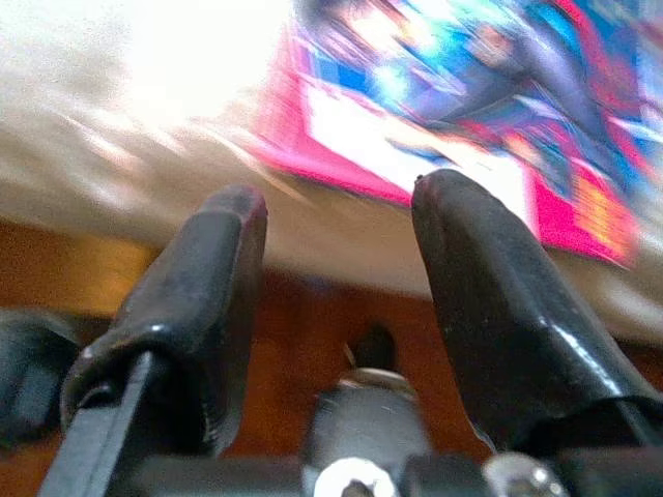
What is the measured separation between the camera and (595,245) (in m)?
0.235

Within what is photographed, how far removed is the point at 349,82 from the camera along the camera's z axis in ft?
0.793

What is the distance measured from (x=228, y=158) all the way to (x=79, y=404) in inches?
8.00

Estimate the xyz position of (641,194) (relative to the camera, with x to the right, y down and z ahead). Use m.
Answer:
(0.183, -0.031, 0.238)

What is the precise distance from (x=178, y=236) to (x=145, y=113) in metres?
0.212

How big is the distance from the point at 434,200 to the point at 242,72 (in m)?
0.201

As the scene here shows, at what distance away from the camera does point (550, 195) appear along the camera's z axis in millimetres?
236

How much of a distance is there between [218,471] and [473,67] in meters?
0.252

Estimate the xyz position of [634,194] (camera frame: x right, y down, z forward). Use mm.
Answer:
(178, -31, 238)

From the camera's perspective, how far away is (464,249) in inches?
2.74

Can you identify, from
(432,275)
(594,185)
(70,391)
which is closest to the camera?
(70,391)

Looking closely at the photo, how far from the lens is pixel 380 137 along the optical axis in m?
0.238

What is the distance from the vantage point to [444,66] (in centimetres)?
24.0

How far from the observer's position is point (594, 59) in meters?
0.241

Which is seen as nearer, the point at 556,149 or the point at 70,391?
the point at 70,391

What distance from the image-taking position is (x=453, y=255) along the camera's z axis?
74 millimetres

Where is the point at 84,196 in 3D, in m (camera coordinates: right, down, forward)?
(-0.163, -0.034, 0.274)

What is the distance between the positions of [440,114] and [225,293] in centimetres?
21.2

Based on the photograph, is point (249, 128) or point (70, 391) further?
point (249, 128)

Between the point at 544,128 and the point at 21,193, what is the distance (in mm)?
340

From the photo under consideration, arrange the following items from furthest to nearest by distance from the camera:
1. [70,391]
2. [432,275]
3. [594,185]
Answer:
[594,185]
[432,275]
[70,391]

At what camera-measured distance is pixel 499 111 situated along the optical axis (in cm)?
23.9

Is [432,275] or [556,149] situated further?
[556,149]
